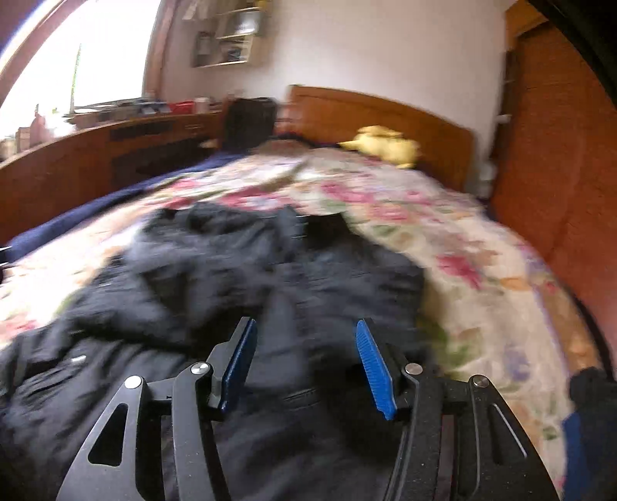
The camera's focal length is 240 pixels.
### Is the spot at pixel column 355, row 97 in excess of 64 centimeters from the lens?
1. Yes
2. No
1

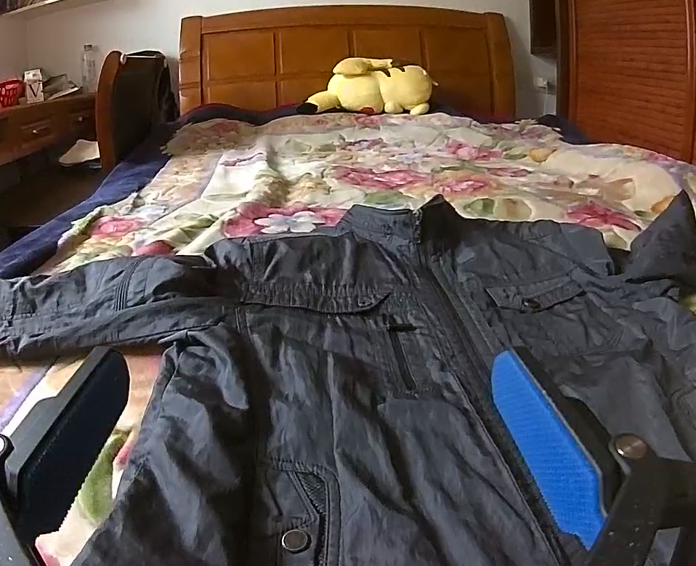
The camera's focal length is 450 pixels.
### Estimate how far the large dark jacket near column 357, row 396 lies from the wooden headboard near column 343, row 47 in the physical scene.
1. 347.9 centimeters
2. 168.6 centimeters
2

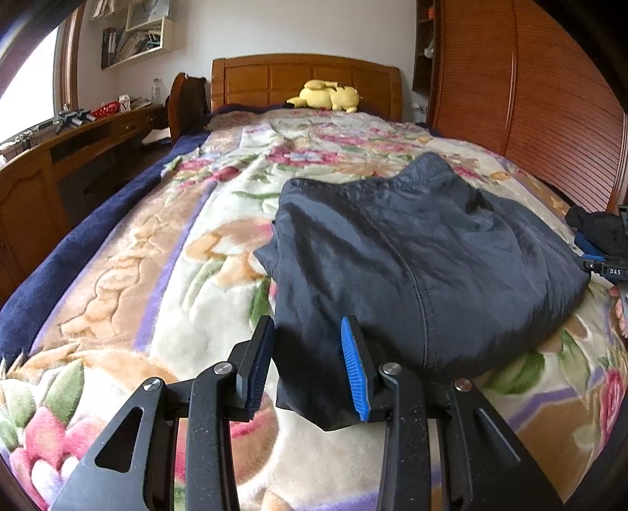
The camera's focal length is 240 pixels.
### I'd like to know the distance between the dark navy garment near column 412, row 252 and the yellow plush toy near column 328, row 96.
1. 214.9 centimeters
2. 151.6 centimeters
2

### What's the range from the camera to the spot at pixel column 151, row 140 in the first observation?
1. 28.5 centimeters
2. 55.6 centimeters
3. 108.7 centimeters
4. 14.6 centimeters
3

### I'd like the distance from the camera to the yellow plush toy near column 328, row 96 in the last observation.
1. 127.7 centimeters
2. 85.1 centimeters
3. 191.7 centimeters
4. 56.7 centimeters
1

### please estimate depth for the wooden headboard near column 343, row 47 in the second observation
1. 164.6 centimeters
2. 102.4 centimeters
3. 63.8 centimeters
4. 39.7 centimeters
1

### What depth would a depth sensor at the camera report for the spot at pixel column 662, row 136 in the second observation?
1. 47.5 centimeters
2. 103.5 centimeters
2

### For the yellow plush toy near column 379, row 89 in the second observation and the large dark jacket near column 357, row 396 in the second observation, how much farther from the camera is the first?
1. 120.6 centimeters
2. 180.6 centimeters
1

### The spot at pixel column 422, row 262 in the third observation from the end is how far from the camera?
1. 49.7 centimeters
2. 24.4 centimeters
1

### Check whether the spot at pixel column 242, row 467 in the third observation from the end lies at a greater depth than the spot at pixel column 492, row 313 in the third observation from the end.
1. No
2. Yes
1

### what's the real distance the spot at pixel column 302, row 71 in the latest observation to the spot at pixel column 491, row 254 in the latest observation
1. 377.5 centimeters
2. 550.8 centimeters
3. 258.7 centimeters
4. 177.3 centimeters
4

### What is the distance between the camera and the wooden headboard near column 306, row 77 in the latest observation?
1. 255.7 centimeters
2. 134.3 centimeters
2

